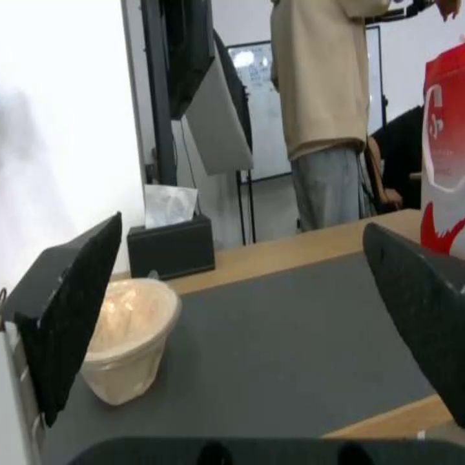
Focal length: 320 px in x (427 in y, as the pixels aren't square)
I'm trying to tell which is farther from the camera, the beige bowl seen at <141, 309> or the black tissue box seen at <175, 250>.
The black tissue box
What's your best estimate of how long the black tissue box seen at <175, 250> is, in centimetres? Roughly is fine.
19 cm
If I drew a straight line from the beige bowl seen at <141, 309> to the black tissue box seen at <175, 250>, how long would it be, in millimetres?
279 mm
